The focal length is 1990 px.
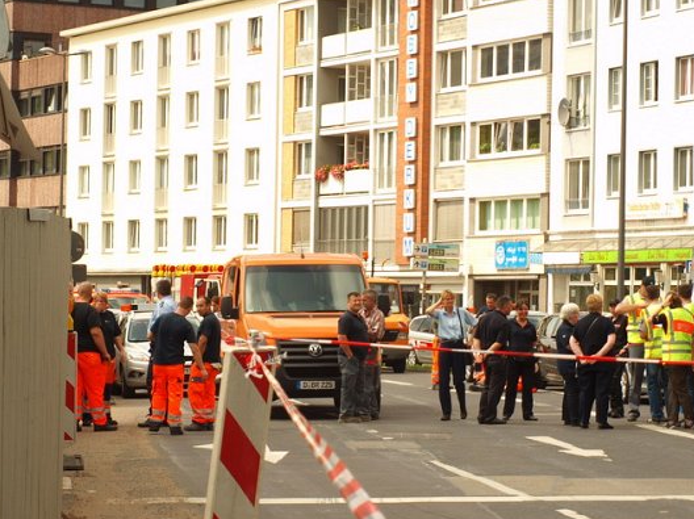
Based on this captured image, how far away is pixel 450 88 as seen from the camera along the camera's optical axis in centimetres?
7413

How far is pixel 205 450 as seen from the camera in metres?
22.2

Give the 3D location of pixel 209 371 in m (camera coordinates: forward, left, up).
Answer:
(26.13, 1.79, -1.46)

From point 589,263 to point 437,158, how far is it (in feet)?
35.1

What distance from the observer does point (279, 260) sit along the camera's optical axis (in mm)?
29765

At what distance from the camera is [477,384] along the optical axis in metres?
39.3

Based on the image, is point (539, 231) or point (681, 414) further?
point (539, 231)

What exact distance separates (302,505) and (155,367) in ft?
32.6

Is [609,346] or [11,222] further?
[609,346]

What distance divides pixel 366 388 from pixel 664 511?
41.3 ft

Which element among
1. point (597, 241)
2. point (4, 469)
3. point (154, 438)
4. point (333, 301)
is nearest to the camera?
point (4, 469)

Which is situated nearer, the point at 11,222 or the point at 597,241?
the point at 11,222

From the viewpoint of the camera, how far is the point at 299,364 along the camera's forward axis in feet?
93.6

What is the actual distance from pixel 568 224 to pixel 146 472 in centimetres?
4956

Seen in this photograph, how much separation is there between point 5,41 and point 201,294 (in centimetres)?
2388

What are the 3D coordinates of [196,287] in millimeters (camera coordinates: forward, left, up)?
(37347, 2805, -516)

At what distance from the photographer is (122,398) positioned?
3552cm

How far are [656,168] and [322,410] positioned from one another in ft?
113

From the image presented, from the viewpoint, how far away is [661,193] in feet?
205

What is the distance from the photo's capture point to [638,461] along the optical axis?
2039 cm

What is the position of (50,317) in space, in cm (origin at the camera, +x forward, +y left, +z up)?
(1131, 167, -33)

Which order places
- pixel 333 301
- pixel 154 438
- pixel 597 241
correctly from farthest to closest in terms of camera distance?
pixel 597 241
pixel 333 301
pixel 154 438

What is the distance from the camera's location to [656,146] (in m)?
62.9
